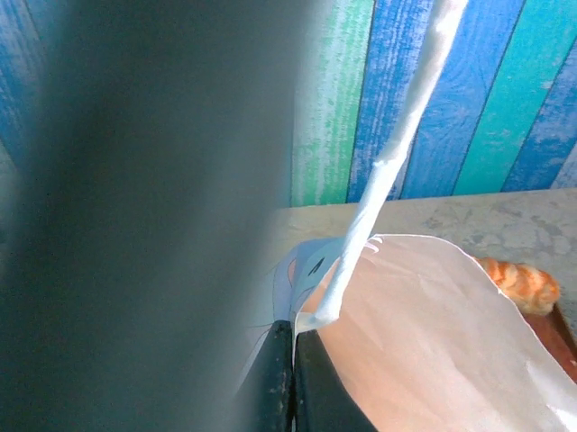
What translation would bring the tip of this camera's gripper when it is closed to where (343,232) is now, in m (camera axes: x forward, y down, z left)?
(0.425, -0.009, -0.079)

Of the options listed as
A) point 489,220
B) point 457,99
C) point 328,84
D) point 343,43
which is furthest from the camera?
point 489,220

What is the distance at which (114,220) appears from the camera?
1.359ft

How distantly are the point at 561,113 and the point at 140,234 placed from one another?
0.64 m

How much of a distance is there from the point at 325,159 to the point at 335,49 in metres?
0.16

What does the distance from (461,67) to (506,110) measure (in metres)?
0.11

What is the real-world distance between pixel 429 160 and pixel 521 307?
0.26 meters

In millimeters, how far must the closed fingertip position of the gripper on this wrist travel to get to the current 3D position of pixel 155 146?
408

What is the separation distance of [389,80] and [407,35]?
0.06 metres

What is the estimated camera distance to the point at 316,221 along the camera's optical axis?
538mm

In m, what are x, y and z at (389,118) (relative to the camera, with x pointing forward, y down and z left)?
(0.507, -0.142, -0.144)

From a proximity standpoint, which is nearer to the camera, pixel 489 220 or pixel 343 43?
pixel 343 43

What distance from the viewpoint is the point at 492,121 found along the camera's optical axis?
53.2 cm

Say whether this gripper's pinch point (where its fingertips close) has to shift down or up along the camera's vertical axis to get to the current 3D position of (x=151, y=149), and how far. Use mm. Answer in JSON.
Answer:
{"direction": "up", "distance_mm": 117}

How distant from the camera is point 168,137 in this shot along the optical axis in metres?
0.45

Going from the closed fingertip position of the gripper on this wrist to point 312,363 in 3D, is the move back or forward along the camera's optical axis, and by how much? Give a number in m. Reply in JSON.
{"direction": "back", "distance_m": 0.027}

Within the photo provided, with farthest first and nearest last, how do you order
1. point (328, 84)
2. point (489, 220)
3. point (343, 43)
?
point (489, 220) > point (328, 84) > point (343, 43)

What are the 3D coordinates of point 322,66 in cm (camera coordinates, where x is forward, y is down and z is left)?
(44.8, -19.2, -4.1)

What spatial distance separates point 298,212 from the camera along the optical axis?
0.55 meters

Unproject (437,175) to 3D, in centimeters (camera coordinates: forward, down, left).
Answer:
(58.5, -6.8, -24.6)

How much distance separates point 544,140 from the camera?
0.57 meters

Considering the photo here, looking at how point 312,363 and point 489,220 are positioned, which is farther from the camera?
point 489,220

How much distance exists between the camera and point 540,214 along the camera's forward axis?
56.1cm

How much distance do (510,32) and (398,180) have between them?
0.805 feet

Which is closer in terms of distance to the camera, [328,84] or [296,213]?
[328,84]

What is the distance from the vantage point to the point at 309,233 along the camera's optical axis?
1.702 feet

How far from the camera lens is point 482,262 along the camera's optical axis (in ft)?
1.37
